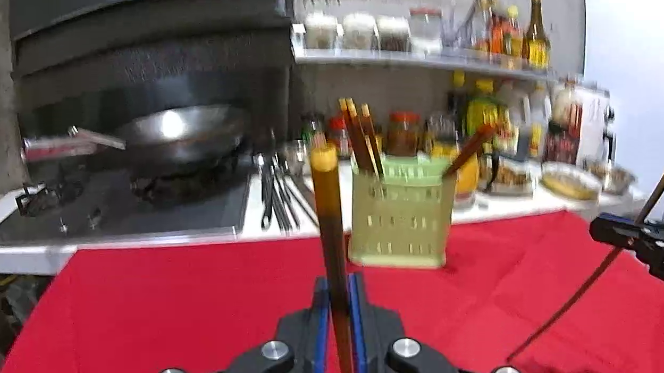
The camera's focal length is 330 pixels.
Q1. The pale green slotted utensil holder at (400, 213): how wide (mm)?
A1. 130 mm.

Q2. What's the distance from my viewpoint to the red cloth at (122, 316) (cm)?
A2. 32.5 cm.

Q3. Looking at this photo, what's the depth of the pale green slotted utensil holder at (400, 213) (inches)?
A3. 16.2 in.

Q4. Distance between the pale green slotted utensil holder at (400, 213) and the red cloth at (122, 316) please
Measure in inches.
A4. 14.8 in.

